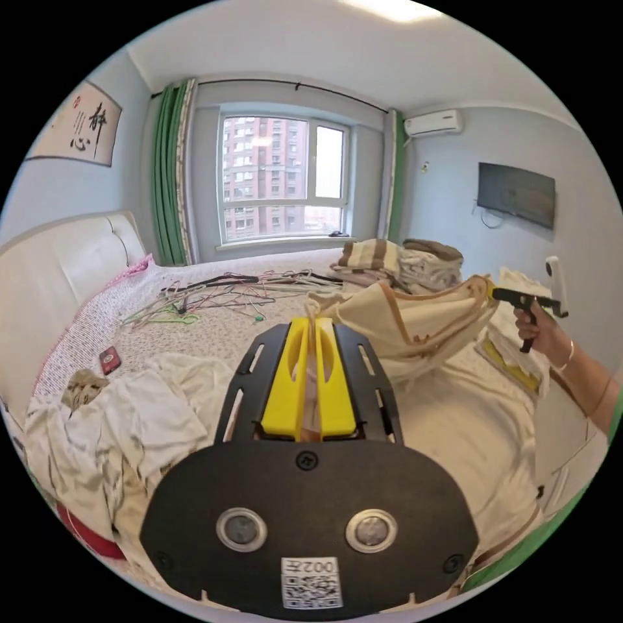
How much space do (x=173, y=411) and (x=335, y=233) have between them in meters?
2.792

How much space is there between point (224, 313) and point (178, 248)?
166.1 cm

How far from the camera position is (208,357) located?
18.32 inches

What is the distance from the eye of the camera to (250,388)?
7.4cm

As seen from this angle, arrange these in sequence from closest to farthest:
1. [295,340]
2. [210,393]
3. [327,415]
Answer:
1. [327,415]
2. [295,340]
3. [210,393]

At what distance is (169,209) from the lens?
139.7cm

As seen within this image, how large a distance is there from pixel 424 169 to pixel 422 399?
3.053 meters

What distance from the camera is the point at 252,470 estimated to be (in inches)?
1.64

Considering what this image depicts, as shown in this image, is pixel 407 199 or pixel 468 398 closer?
pixel 468 398

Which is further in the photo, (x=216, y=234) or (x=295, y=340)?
(x=216, y=234)

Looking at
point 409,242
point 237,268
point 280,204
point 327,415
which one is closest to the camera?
point 327,415

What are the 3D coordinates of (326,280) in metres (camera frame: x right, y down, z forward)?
(0.068, -0.219, 1.024)

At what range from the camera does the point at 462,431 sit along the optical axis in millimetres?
300

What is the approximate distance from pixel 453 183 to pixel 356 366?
2874mm

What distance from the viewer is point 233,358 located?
0.523 meters

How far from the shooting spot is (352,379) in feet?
0.259

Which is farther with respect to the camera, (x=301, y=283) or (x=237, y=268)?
(x=237, y=268)

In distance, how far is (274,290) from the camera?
0.938 metres

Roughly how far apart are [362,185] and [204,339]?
285.5cm

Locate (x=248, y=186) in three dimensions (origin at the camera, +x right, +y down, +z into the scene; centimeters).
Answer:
(-85.1, -170.6, 193.1)

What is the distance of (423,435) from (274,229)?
2.691 m

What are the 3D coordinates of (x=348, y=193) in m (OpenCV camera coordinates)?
(0.526, -1.891, 2.389)

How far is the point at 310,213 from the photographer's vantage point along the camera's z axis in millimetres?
2456
